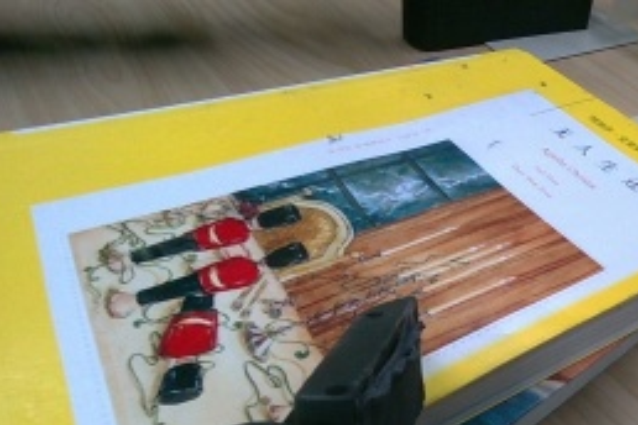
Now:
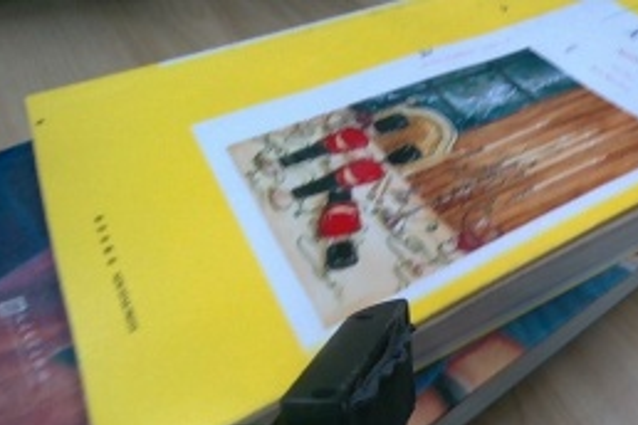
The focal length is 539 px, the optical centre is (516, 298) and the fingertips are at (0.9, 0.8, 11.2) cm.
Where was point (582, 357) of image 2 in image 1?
out of view
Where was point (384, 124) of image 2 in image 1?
[270, 217]
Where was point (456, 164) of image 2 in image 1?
[346, 271]
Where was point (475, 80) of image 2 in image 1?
[384, 172]
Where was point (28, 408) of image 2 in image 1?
out of view
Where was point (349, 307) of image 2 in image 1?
out of view
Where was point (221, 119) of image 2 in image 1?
[72, 201]
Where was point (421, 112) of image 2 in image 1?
[317, 205]
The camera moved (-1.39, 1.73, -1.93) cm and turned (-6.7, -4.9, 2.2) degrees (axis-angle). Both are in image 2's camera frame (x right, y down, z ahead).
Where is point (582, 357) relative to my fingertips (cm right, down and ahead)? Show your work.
Match in image 1: out of view, so can't triangulate
Depth ≈ 19.6 cm
Right of the camera = (x - centre x) × depth / focal length = (582 - 516) × 19.6 / 539 = 2.4 cm
Down from the camera = (y - centre y) × depth / focal length = (357 - 298) × 19.6 / 539 = 2.1 cm
From the fingertips = (right, down, depth) - fingertips = (2.4, 2.1, 19.6) - (0.9, 0.8, 11.2) = (1.5, 1.3, 8.4) cm
Between the fingers? no
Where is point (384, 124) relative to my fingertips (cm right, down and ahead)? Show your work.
Match in image 1: (270, 217)
Lens distortion: small
Without the rotation = (270, 217) rotated by (6.7, 4.9, -2.2) degrees = (315, 164)
Disparity in x = 315 - 384 = -69 px
Pixels from centre = 315 - 516 = -201 px
Depth = (focal length × move right - pixels from centre × move ahead) / disparity = (539 × (-1.39) - (-201) × (-1.93)) / (-69) = (-749.21 - 387.93) / (-69) = -1137.14 / (-69) = 16.5 cm
Right of the camera = (x - centre x) × depth / focal length = (384 - 516) × 16.5 / 539 = -4.0 cm
Down from the camera = (y - centre y) × depth / focal length = (124 - 298) × 16.5 / 539 = -5.3 cm
From the fingertips = (right, down, depth) - fingertips = (-4.0, -5.3, 16.5) - (0.9, 0.8, 11.2) = (-4.9, -6.1, 5.3) cm
Between the fingers? no
